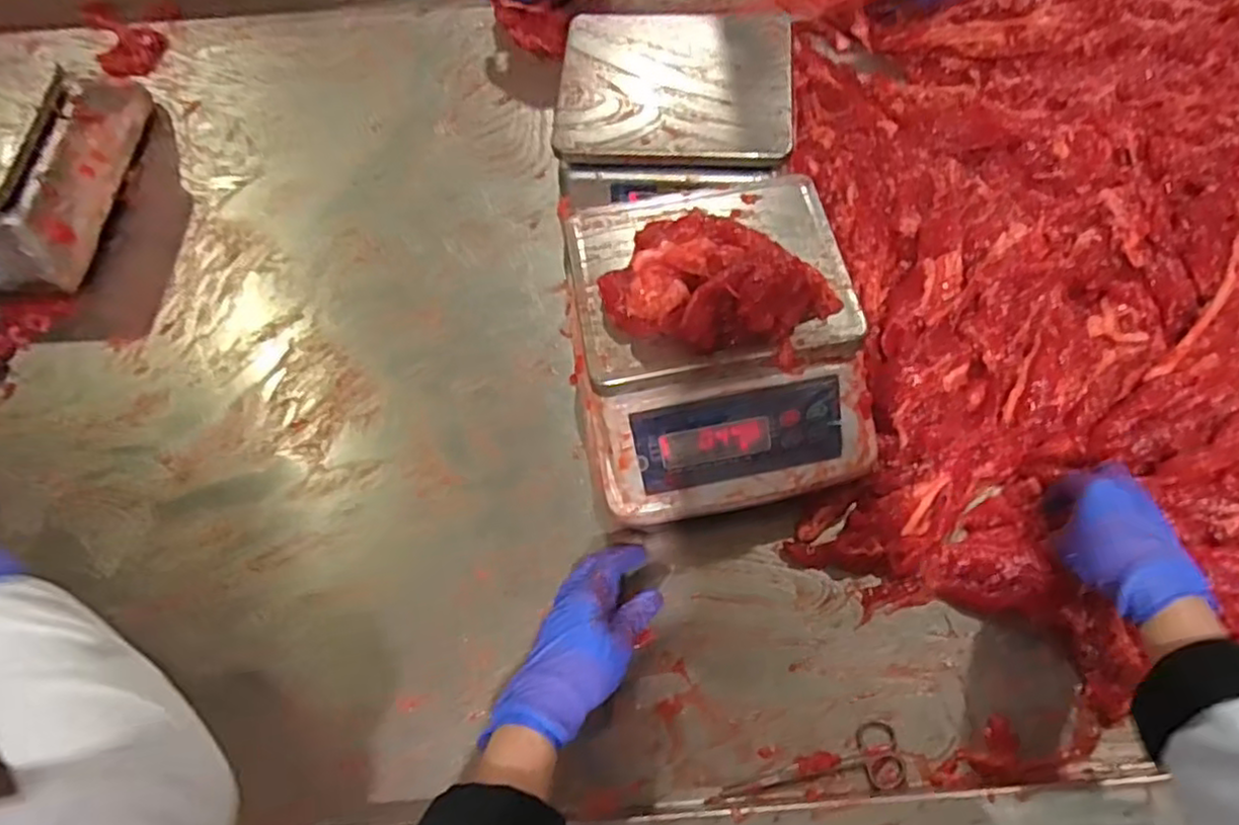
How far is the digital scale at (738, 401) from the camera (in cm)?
58.4
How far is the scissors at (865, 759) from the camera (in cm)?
53.7
